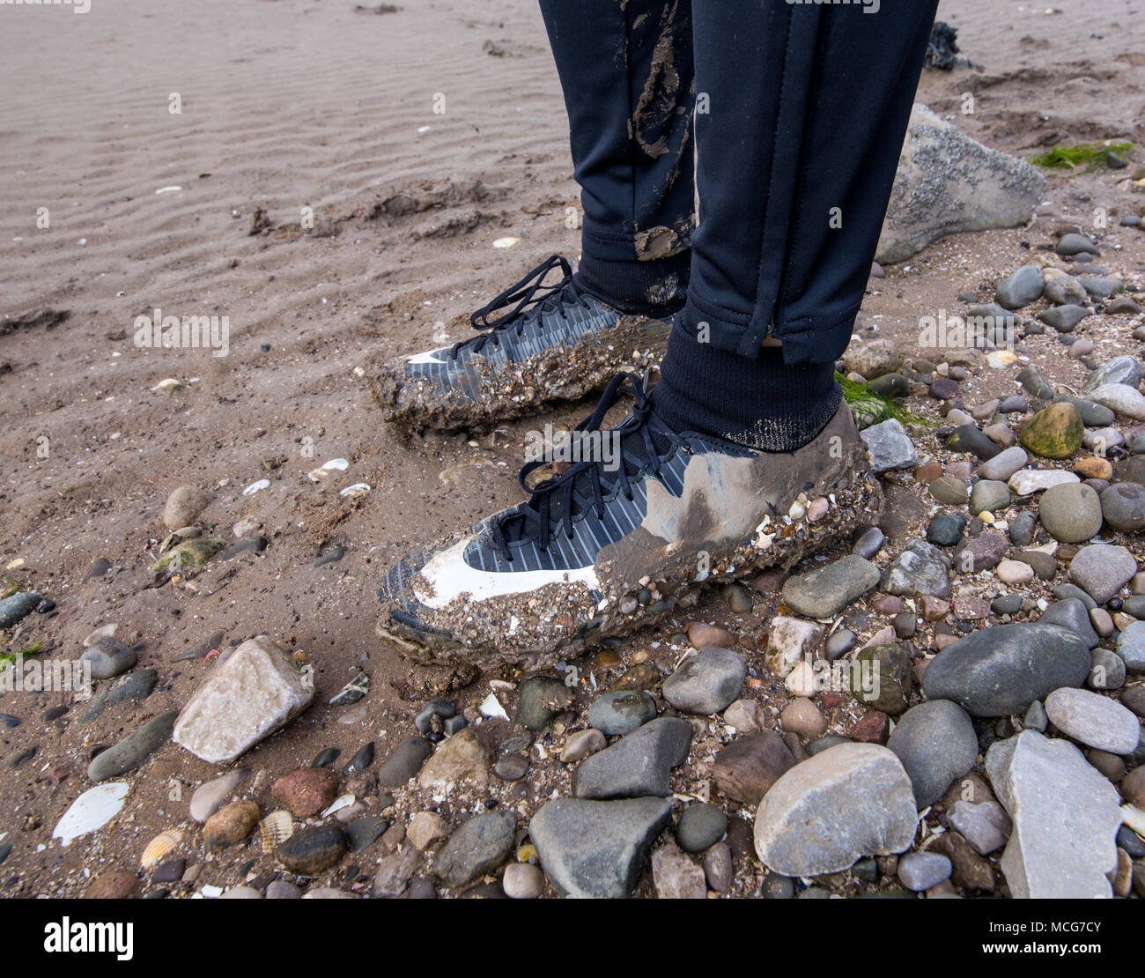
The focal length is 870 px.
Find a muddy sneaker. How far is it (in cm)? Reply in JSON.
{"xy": [625, 538], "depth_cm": 47.5}
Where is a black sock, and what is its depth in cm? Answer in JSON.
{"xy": [744, 394], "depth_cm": 46.4}
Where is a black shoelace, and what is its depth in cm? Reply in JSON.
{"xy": [588, 473], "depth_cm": 50.4}
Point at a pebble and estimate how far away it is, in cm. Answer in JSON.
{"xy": [1007, 668], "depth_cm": 41.0}
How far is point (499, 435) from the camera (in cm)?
65.9
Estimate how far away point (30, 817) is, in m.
0.443
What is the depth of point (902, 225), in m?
0.835
